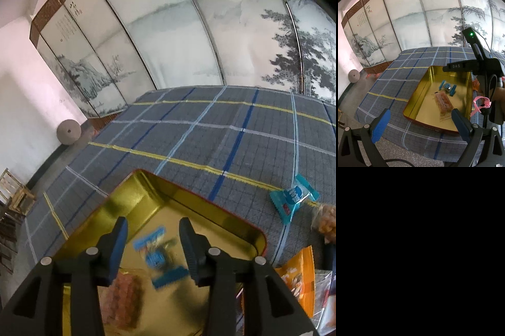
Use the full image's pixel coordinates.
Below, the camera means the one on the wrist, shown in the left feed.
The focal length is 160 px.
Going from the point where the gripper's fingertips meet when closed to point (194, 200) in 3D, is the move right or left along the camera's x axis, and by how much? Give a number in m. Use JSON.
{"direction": "right", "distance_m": 0.039}

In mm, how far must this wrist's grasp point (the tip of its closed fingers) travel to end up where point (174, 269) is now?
73

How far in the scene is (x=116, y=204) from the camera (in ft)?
0.654

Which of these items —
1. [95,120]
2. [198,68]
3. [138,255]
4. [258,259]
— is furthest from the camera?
[95,120]

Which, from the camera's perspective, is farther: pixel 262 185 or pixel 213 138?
pixel 213 138

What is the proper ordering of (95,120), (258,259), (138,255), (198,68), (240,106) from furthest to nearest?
1. (95,120)
2. (198,68)
3. (240,106)
4. (138,255)
5. (258,259)

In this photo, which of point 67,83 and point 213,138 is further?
point 67,83

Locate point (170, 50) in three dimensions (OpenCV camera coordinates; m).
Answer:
(0.037, -0.751, 0.813)

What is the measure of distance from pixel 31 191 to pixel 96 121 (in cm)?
180.5

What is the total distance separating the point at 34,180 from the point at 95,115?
1.791m

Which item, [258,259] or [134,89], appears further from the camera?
[134,89]

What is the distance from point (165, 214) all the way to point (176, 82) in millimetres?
1037

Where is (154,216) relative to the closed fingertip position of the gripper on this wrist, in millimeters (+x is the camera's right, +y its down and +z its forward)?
(-6, 20, 81)

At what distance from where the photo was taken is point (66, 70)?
1.271 metres

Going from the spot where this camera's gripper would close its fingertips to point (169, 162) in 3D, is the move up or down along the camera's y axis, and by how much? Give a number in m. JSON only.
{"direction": "up", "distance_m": 0.055}

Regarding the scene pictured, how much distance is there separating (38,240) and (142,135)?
35.7 cm

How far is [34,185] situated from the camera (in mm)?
2158

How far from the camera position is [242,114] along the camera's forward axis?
0.980ft

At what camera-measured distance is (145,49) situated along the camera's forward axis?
85.5 centimetres

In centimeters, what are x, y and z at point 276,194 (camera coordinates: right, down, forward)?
(13.0, 2.8, 15.7)

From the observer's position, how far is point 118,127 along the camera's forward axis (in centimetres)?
46.3

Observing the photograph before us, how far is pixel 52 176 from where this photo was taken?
201.7cm

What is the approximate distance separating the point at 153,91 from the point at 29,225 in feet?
2.134

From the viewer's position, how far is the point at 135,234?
196 mm

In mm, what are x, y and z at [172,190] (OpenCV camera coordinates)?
(5, 25, 182)

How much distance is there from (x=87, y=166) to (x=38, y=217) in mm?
205

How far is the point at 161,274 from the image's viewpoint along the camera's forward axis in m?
0.149
